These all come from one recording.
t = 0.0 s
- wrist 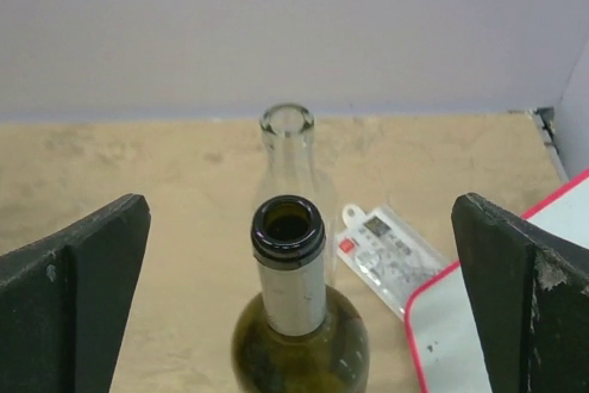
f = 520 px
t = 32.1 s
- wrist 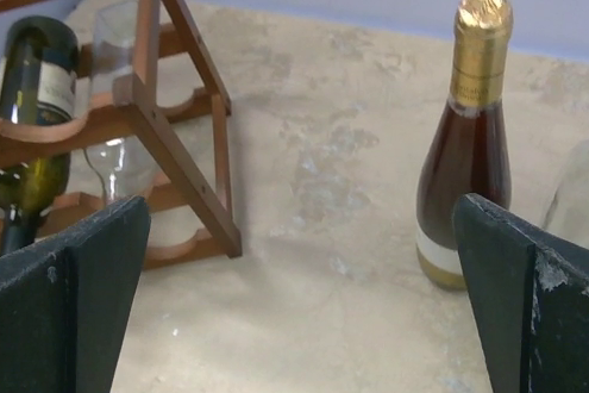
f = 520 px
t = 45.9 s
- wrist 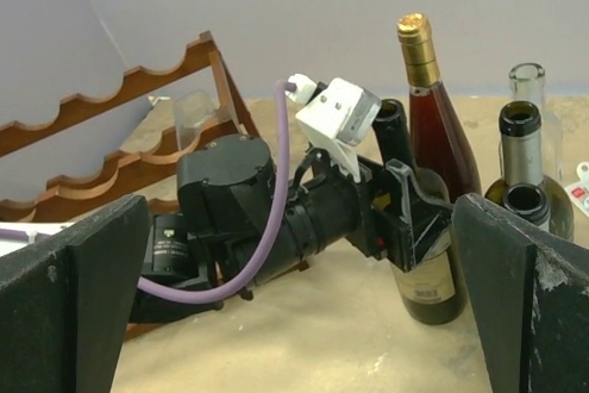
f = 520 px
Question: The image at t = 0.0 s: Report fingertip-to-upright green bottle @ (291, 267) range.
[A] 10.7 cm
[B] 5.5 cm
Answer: B

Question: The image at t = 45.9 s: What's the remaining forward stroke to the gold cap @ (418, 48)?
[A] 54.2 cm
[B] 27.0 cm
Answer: B

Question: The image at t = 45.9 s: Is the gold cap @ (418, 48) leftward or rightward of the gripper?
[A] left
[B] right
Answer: B

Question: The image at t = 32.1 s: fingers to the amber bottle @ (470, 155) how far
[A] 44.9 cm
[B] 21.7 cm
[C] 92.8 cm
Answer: B

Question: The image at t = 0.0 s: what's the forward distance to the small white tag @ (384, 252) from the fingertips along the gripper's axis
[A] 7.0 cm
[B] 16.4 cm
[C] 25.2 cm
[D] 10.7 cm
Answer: B

